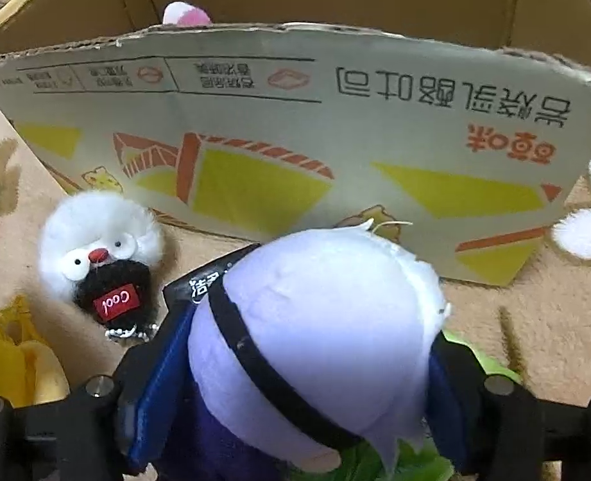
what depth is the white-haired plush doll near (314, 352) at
The white-haired plush doll near (314, 352) lies at roughly 82 millimeters from the camera.
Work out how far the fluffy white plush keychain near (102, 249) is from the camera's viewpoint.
From the lens, the fluffy white plush keychain near (102, 249) is about 154 millimeters away.
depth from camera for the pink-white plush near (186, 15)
In this image, the depth of the pink-white plush near (186, 15) is roughly 193 millimeters.
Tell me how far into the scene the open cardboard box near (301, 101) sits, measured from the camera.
The open cardboard box near (301, 101) is at a depth of 95 millimeters.
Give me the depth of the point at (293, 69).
The distance between the camera and the point at (293, 69) comes out to 86 millimeters.
